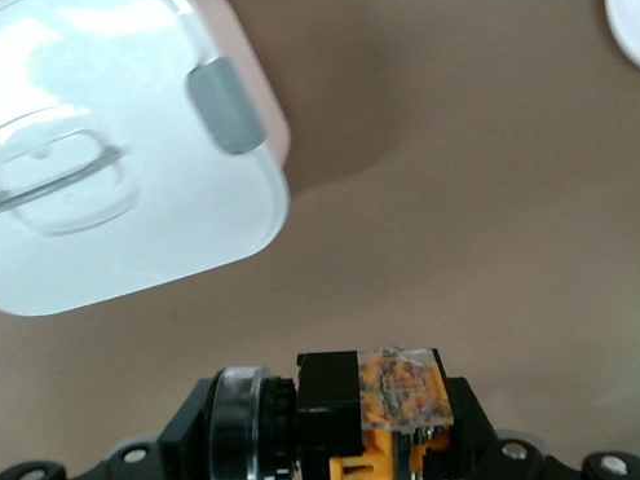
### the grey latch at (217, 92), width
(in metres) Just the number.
0.036

